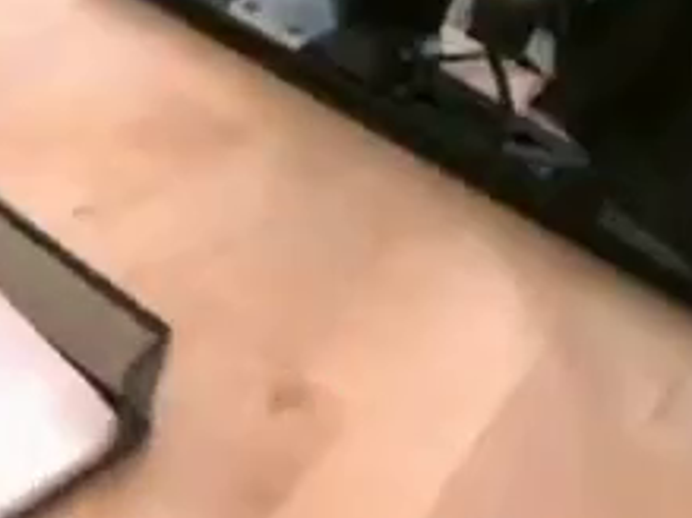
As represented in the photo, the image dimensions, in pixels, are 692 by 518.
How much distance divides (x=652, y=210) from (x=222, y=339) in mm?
216

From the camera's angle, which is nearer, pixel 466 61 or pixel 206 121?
pixel 206 121

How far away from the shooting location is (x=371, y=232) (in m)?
0.514

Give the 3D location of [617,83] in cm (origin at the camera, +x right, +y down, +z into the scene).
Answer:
(6.4, -4.1, 24.6)

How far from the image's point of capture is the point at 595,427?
447 mm

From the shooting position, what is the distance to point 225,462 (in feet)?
1.209

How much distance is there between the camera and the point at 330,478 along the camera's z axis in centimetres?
37.7

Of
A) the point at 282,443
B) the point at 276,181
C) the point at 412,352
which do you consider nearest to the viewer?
the point at 282,443

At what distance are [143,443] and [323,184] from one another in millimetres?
209

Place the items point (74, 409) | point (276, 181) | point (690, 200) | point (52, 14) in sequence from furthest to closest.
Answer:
point (52, 14) > point (276, 181) > point (74, 409) > point (690, 200)

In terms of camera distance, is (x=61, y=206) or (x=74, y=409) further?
(x=61, y=206)

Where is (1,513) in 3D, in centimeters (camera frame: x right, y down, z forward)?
(-10.7, 7.9, 31.1)

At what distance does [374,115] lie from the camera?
1.931 feet

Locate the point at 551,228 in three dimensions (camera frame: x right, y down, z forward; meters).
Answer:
(0.113, -0.015, 0.564)

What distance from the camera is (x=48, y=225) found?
0.444 meters

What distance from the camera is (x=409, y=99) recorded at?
0.592m

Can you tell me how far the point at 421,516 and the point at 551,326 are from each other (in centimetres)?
15.3

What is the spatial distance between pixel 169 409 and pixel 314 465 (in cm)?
5.9

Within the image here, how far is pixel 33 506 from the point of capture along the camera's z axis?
32.2 centimetres

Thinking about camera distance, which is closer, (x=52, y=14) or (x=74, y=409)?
(x=74, y=409)

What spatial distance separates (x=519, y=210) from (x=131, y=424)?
28.7 centimetres

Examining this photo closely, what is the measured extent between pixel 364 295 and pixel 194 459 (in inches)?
5.36

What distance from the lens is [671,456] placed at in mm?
447
